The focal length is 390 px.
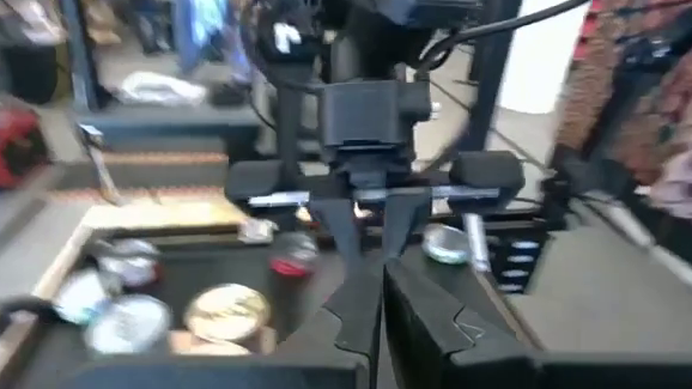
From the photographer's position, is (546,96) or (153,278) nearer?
(153,278)

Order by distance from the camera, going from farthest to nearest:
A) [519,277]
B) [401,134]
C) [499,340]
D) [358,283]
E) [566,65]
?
[566,65] → [519,277] → [401,134] → [358,283] → [499,340]

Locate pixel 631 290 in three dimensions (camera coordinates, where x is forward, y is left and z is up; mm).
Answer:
(1897, -1424, -478)

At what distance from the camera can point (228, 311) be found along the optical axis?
45.2 cm

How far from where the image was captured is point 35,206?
227.9 cm

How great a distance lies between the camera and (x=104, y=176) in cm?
110.4

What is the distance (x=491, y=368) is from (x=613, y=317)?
2133 millimetres

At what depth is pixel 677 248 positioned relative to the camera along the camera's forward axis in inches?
82.36

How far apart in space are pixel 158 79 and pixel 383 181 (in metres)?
1.036

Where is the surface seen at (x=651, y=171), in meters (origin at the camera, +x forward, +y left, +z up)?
(2.188, -1.744, 0.129)

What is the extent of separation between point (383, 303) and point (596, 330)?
198.7 centimetres

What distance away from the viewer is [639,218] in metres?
2.296

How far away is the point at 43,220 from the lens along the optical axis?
2171 millimetres

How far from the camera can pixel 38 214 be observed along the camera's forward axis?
2.213 m

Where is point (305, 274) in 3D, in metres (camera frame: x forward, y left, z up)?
(0.696, 0.072, -0.145)

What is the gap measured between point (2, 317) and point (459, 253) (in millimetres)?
741

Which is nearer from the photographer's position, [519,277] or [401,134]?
[401,134]

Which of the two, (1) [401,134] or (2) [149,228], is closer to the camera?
(1) [401,134]

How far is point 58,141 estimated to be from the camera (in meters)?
3.020

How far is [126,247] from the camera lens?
69.7cm

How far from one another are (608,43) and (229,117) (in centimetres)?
254.4

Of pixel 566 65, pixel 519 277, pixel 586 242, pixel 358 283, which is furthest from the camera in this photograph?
pixel 566 65

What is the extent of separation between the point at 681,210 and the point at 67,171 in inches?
146.91
